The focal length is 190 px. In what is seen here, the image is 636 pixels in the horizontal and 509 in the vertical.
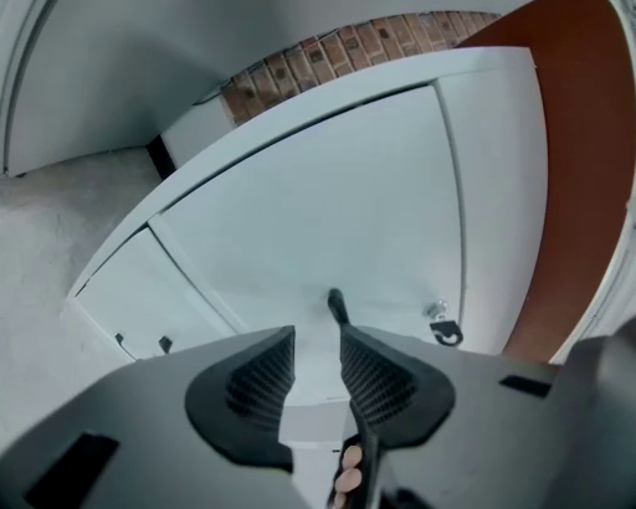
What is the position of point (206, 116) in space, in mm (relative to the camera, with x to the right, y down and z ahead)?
(-359, -433, 455)

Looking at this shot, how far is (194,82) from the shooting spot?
31.8 cm

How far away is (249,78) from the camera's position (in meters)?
0.421

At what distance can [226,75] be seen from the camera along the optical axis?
0.360m

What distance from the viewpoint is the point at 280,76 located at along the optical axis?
1.376 ft

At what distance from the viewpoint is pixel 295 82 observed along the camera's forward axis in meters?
0.430

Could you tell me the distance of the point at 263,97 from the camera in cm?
45.5

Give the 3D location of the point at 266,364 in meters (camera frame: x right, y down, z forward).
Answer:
(-0.025, 0.053, 0.084)

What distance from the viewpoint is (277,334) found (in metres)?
0.102

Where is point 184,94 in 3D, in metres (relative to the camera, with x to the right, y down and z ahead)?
(-0.375, -0.430, 0.347)

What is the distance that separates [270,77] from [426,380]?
2.332 feet

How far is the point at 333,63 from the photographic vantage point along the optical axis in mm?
395

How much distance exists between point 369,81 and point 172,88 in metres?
0.549

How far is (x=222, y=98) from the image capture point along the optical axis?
44.8 cm
